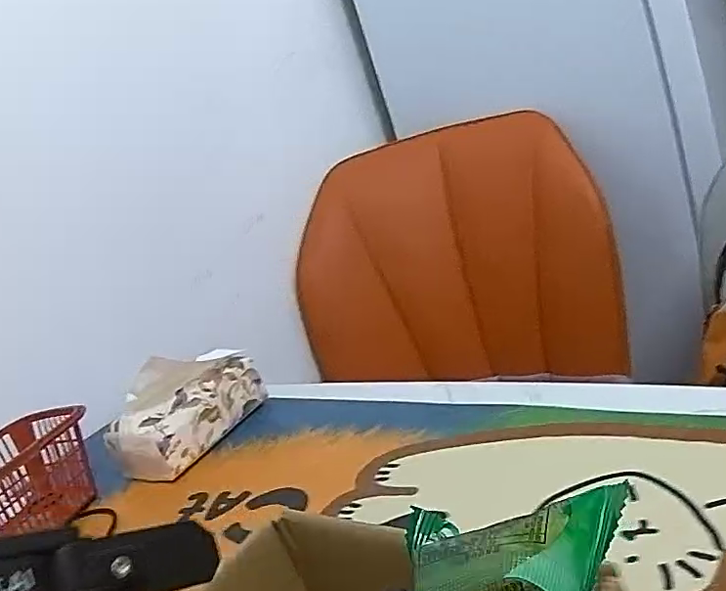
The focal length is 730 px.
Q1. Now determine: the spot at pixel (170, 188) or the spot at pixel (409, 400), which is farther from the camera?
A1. spot at pixel (170, 188)

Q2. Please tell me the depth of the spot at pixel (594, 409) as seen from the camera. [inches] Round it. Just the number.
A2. 19

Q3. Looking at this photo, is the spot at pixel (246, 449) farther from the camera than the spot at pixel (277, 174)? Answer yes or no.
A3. No.

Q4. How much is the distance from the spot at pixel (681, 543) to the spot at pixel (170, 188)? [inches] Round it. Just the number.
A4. 32

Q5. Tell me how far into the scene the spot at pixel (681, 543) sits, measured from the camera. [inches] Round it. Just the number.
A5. 13

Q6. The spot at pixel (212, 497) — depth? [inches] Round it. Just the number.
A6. 22

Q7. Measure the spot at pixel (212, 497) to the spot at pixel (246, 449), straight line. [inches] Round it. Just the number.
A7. 3

